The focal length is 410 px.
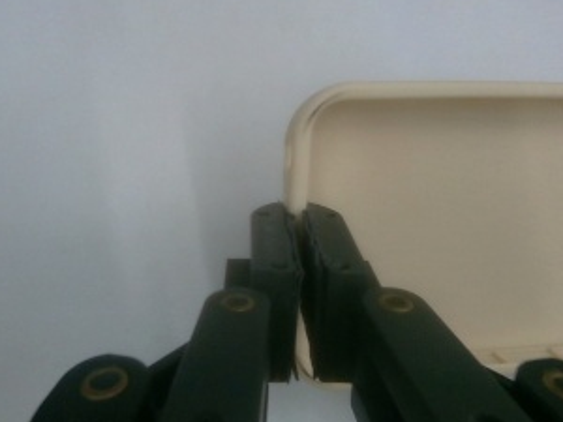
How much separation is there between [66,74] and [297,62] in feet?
0.308

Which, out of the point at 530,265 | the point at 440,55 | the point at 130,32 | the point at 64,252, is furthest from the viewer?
the point at 440,55

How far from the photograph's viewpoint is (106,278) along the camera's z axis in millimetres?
142

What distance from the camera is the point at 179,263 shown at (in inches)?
5.86

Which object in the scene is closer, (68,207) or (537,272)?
(537,272)

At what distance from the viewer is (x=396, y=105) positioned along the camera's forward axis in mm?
89

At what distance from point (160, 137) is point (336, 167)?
9.1 cm

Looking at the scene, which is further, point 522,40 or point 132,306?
point 522,40

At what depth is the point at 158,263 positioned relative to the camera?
14.7 centimetres

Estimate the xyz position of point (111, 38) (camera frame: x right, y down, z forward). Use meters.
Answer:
(-0.069, -0.070, 0.160)

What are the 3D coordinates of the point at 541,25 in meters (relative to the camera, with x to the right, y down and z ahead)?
(0.127, -0.091, 0.207)

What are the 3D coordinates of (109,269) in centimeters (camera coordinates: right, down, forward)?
(-6.2, 2.1, 14.3)

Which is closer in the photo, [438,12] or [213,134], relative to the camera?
[213,134]

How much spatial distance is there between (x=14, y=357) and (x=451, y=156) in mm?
147

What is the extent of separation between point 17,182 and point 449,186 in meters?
0.143

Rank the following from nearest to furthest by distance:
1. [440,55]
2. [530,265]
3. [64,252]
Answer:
[530,265] < [64,252] < [440,55]

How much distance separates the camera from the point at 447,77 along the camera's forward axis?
0.189 m

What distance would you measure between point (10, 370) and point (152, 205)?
0.239ft

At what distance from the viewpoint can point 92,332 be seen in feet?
0.453

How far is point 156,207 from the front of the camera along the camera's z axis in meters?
0.151

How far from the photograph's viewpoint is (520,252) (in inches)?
3.98

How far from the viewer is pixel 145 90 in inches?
6.26

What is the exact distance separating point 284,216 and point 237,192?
0.078m
